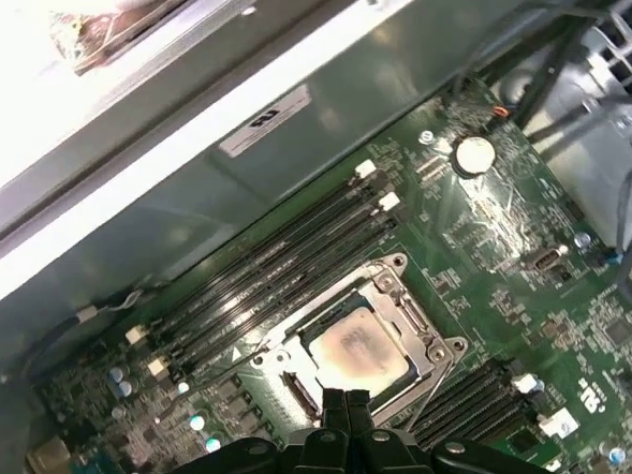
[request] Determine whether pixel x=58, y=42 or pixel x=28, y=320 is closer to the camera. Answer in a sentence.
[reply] It looks like pixel x=28, y=320 is nearer.
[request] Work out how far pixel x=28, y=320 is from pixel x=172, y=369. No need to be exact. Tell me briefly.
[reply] ~87 millimeters
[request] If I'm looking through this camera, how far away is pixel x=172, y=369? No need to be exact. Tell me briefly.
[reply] Maybe 225 millimeters.
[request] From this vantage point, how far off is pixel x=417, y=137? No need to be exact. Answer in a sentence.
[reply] The camera is 234 millimeters from pixel x=417, y=137.
